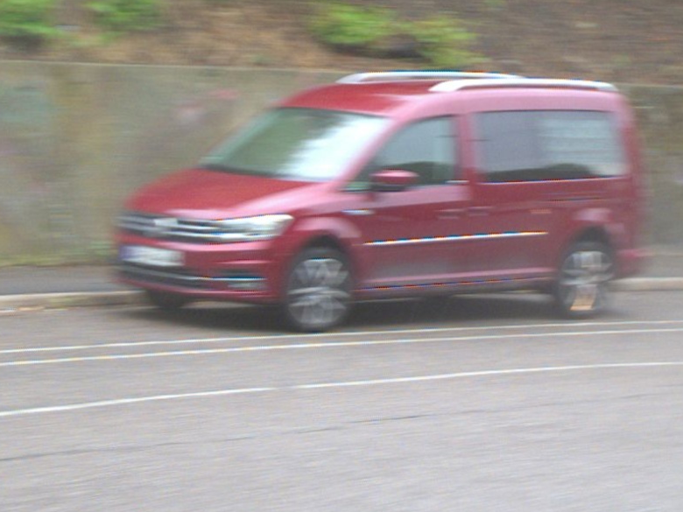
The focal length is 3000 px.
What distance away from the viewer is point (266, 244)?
21532mm

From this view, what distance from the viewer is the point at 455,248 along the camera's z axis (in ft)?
73.9

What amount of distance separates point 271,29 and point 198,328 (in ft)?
22.2

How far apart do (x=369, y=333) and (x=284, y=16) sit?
6.76m

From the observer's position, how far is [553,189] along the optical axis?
76.8 ft

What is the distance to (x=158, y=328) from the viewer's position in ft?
70.2

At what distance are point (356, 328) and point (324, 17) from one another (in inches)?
271

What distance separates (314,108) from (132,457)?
8624 mm

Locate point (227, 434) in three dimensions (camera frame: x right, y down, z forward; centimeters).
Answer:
(-62, 95, 1610)

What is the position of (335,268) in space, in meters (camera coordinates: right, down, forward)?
(-0.04, 0.09, 21.78)

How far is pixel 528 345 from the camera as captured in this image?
21.8m

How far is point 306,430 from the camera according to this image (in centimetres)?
1635

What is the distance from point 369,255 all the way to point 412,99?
1581 mm

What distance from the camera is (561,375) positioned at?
19.9 meters

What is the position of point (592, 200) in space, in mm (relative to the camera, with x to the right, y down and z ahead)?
(1977, -434, 23649)

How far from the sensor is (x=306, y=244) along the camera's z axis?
21556 millimetres

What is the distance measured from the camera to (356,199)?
21879 millimetres
